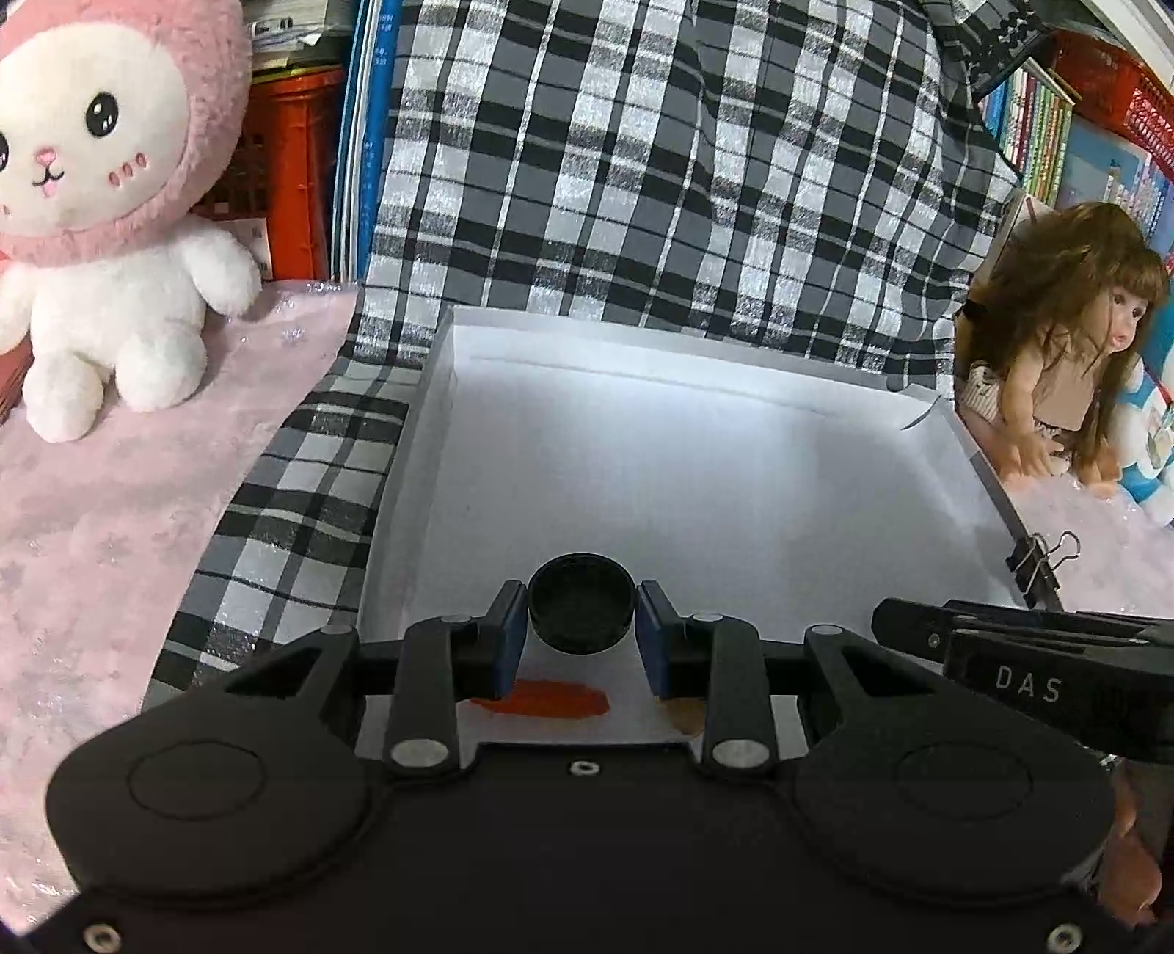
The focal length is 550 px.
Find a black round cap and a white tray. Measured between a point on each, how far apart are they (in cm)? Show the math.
Black round cap: pixel (580, 597), depth ≈ 15.9 cm
White tray: pixel (784, 494), depth ≈ 24.8 cm
Offset in the image plane ≈ 9.9 cm
Depth offset = 24.8 - 15.9 = 8.9 cm
Straight-line distance = √(offset in the image plane² + depth offset²) = √(9.9² + 8.9²) = 13.3 cm
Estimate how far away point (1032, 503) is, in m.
0.300
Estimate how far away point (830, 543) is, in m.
0.232
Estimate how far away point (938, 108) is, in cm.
24.3
